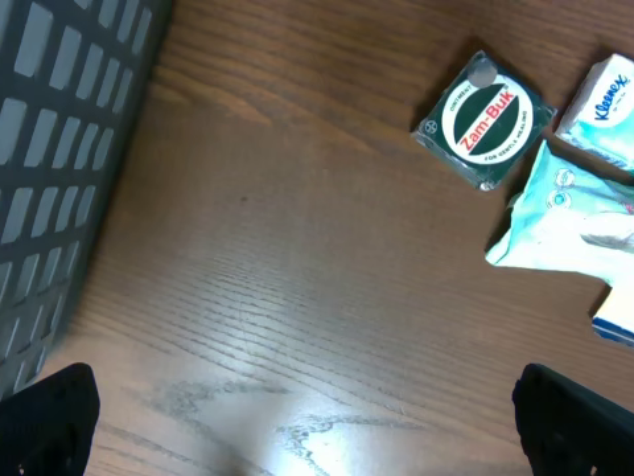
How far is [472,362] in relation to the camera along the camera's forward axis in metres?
0.309

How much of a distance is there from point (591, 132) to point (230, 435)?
319 millimetres

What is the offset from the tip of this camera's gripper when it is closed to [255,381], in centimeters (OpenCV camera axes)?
(-4.1, 7.1, 21.9)

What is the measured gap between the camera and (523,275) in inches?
11.92

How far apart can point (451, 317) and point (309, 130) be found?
165 mm

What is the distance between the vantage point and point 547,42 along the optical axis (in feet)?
0.951

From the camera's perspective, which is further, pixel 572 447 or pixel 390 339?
pixel 390 339

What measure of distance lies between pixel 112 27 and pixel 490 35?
0.770 feet

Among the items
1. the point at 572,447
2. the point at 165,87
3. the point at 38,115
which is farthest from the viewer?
the point at 165,87

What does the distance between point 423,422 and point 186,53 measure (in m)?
0.312

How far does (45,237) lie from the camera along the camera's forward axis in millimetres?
217

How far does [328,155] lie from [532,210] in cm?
13.6

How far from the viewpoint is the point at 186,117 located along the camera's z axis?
0.299m

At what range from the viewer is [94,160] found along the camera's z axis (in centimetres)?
24.2

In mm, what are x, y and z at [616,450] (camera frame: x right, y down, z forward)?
(45, 32, 65)

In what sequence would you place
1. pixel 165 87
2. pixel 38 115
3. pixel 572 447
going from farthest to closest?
pixel 165 87 > pixel 38 115 > pixel 572 447

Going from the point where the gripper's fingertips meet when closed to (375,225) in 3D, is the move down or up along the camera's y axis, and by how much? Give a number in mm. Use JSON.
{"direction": "up", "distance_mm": 43}

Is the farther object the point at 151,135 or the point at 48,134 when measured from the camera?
the point at 151,135

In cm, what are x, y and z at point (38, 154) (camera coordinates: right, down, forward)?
(-12.3, -3.7, 18.3)

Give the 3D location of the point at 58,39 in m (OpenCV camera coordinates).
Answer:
(-0.105, -0.081, 0.169)

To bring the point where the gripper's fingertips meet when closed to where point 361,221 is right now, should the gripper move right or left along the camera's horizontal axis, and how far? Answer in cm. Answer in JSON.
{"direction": "right", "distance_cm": 3.5}

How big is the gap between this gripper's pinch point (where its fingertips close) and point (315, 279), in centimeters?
21.1

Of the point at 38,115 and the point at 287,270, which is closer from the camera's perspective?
the point at 38,115

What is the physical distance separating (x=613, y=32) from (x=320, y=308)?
270 mm

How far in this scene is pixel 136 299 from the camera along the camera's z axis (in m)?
0.310

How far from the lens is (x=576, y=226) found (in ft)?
0.875

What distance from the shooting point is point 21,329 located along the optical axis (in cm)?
22.6
